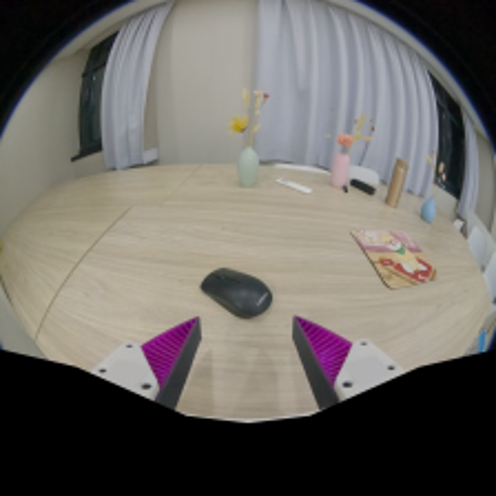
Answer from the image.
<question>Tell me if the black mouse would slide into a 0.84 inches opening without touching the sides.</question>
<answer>No.</answer>
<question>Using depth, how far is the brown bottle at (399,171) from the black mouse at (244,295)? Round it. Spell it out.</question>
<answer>Thirty inches.</answer>
